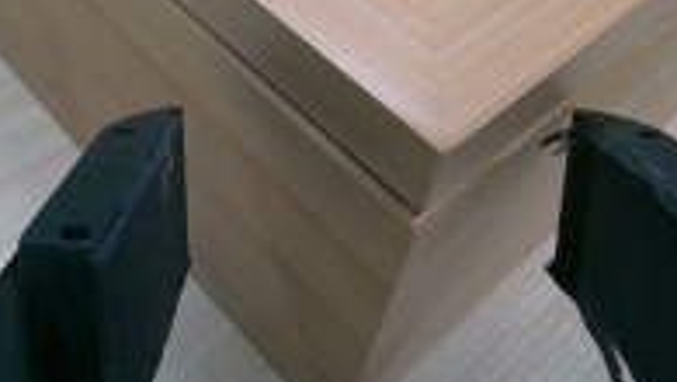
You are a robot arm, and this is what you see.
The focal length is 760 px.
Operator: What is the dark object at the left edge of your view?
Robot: It is one of the gripper's black fingers.
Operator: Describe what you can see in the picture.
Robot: The corner of a light wooden box-like object with a lid-like top sits on a pale surface, between two dark gripper fingers.
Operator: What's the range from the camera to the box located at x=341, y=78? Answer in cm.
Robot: 7.3 cm
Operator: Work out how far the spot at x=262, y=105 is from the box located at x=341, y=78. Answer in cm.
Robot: 1.7 cm
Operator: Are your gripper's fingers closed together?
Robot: No, they are apart.
